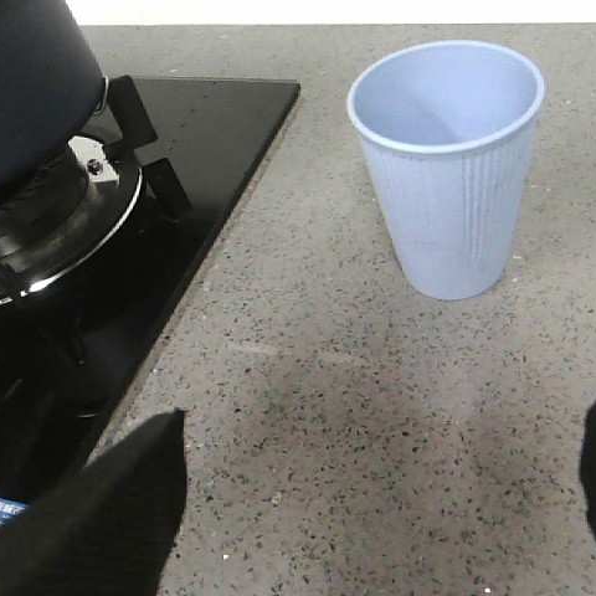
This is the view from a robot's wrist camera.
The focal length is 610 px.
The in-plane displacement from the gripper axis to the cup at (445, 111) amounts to 3.1cm right and 4.6cm up.
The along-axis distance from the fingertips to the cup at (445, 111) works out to 21.1cm.
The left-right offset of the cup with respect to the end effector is 3.1cm right.
